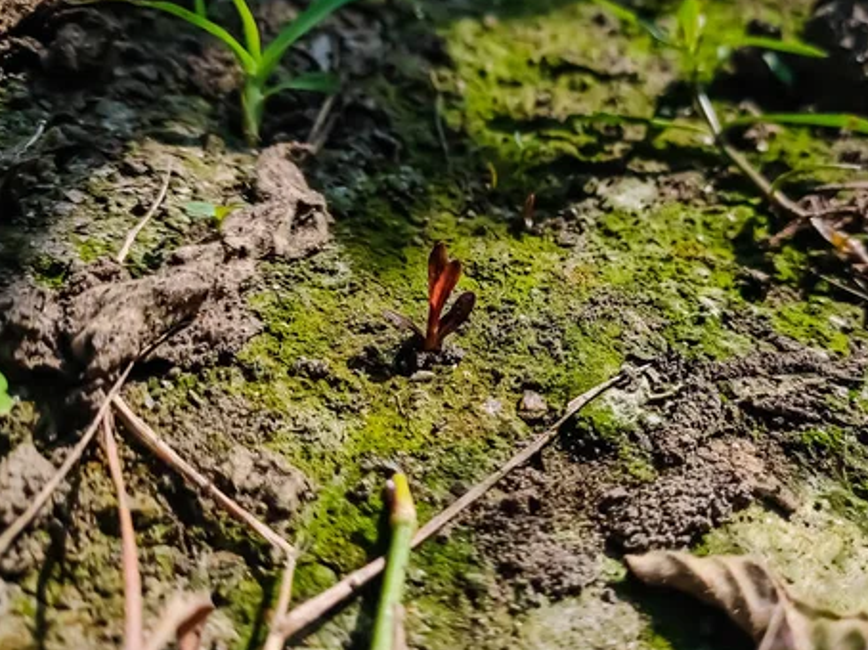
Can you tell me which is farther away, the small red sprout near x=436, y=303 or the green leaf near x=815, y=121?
The green leaf
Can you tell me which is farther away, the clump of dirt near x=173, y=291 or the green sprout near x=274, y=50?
The green sprout
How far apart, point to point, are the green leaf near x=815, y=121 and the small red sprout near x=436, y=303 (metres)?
0.123 m
